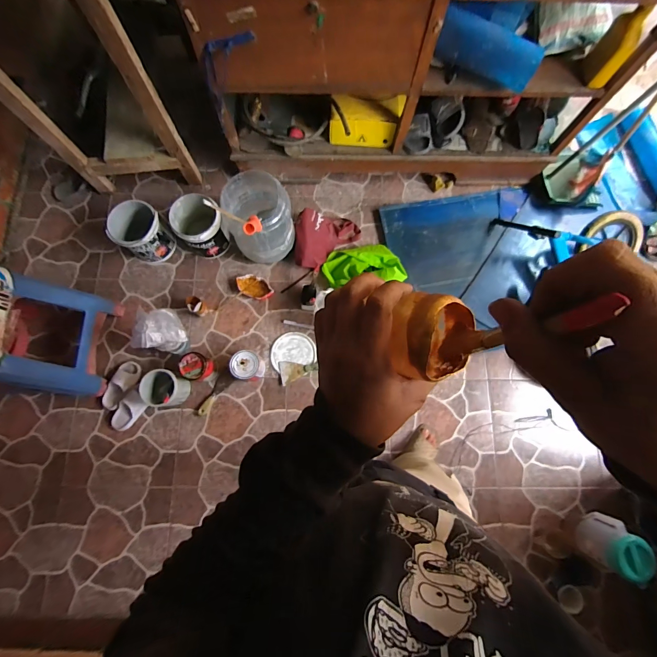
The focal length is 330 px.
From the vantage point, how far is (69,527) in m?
1.194

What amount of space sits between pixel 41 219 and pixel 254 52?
1.306 m

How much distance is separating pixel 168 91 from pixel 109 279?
3.064 feet

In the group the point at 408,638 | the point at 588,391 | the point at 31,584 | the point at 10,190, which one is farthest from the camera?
the point at 10,190

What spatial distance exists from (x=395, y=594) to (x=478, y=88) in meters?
1.427

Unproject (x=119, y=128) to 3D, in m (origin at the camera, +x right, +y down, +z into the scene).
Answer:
(-0.892, -0.857, 1.386)

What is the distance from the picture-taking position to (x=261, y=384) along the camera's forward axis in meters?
1.332

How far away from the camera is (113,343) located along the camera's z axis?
1.390 meters

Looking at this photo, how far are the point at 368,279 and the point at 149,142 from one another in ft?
5.133

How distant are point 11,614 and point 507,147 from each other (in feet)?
8.522

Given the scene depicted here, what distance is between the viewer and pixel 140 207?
51.85 inches

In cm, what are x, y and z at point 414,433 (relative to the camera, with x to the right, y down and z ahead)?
(33.7, 41.0, 127.3)

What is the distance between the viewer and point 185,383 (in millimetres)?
1262

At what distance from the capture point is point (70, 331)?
1447 mm

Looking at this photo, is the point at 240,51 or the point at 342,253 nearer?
the point at 240,51

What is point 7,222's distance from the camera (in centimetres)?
147.3

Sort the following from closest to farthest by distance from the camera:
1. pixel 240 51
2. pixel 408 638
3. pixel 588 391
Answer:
pixel 588 391 < pixel 408 638 < pixel 240 51

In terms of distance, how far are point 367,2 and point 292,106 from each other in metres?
0.613

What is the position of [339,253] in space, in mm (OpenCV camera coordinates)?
(50, -321, 1386)

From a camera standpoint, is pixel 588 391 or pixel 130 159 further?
pixel 130 159

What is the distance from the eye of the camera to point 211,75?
101.3 cm

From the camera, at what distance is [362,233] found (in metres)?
1.491

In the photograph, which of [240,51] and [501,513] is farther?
[501,513]
